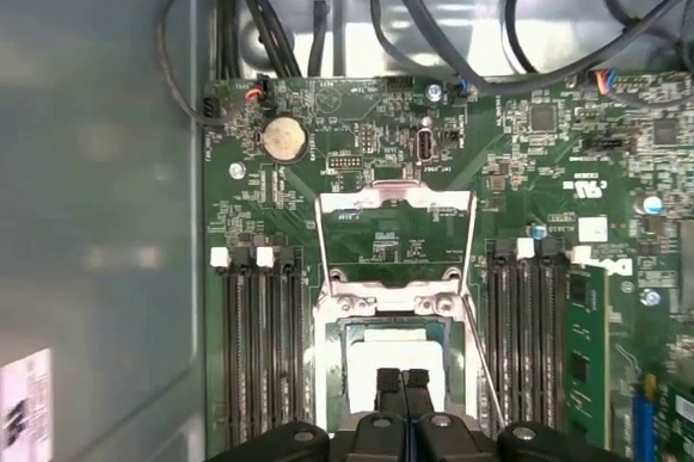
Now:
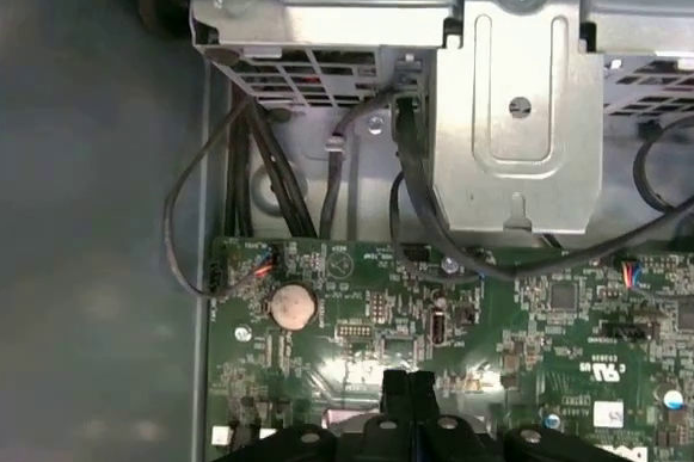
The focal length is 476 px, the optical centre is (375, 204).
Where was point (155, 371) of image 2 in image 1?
[153, 171]
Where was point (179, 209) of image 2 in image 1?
[171, 31]
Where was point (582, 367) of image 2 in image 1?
[565, 185]
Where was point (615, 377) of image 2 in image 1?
[597, 194]
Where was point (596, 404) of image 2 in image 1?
[580, 220]
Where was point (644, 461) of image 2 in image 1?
[629, 272]
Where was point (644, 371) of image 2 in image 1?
[624, 187]
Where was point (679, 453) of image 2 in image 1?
[661, 262]
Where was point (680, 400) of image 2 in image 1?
[659, 205]
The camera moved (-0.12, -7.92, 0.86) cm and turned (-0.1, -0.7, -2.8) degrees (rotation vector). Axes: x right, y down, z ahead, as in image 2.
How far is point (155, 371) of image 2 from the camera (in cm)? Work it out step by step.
In image 1: (153, 171)
Lens distortion: small
Corrected for the turn = (153, 171) rotated by (0.1, 0.7, 2.8) degrees = (162, 160)
Shift in y = 160 − 371 = -211 px
Pixels from centre = 160 − 204 = -44 px
Depth = (focal length × move down − pixels from centre × move ahead) ÷ shift = (476 × (-7.92) − (-44) × 0.86) ÷ (-211) = (-3769.92 − (-37.84)) ÷ (-211) = -3732.08 ÷ (-211) = 17.7 cm
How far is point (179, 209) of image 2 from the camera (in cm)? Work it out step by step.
In image 1: (171, 31)
Lens distortion: small
Corrected for the turn = (171, 31) rotated by (0.1, 0.7, 2.8) degrees = (186, 21)
Shift in y = 21 − 209 = -188 px
Pixels from centre = 21 − 204 = -183 px
Depth = (focal length × move down − pixels from centre × move ahead) ÷ shift = (476 × (-7.92) − (-183) × 0.86) ÷ (-188) = (-3769.92 − (-157.38)) ÷ (-188) = -3612.54 ÷ (-188) = 19.2 cm
